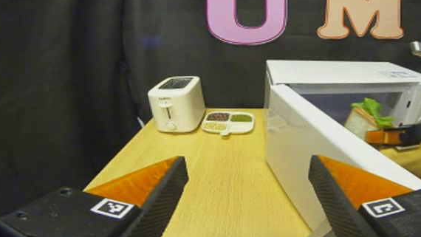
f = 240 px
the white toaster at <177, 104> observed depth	0.656 m.
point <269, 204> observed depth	0.430 m.
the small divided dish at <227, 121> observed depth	0.780 m.
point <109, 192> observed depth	0.107 m.
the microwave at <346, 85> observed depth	0.413 m.
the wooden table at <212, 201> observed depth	0.457 m.
